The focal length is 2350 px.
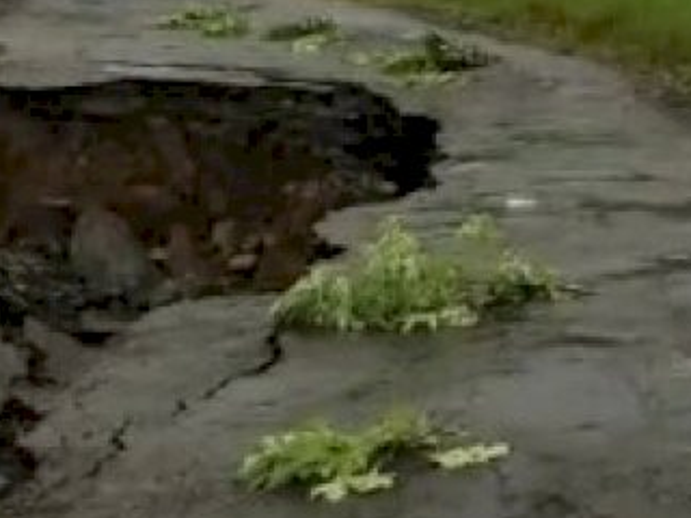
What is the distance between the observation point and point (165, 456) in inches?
282

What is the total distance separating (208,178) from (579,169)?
2027 millimetres

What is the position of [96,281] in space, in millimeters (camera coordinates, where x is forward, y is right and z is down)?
(10522, -1120, 102)

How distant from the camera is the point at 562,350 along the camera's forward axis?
25.9 feet

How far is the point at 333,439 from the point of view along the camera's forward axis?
6851 mm

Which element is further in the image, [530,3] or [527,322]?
[530,3]

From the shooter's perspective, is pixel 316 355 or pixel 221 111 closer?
pixel 316 355

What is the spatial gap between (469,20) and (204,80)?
457 centimetres

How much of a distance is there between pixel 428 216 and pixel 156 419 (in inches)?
100

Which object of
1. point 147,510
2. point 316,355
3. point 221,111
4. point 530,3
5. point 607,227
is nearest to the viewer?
point 147,510

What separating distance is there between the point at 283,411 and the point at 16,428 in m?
0.93

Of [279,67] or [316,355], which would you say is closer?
[316,355]

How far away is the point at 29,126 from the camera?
40.0 ft

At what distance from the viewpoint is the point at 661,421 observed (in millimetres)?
7082

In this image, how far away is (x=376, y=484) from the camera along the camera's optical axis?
657 cm

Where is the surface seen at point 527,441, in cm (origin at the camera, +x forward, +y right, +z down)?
(697, 54, 54)

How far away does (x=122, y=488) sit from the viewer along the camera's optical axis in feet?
22.7

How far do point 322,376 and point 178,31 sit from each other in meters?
7.77

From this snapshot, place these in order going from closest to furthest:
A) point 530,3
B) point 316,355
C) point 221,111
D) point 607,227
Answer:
point 316,355, point 607,227, point 221,111, point 530,3

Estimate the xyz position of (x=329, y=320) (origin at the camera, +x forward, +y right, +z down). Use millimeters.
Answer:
(8321, -57, 218)

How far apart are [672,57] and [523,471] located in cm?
789

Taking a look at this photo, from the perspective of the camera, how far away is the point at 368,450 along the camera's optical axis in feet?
22.2

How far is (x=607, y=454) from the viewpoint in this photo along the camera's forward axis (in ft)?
22.4
